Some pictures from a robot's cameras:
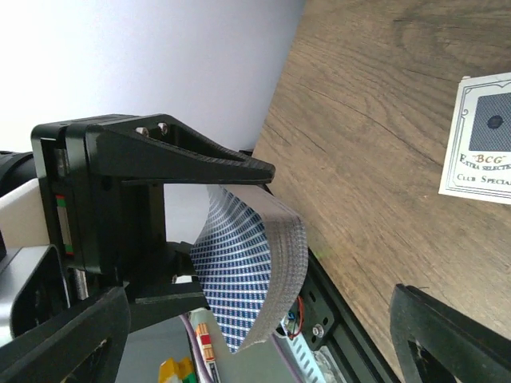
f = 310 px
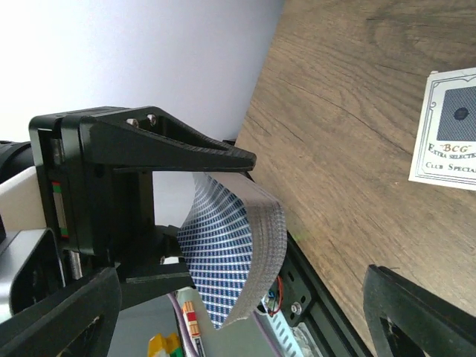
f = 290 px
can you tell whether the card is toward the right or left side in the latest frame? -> right
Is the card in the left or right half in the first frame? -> right
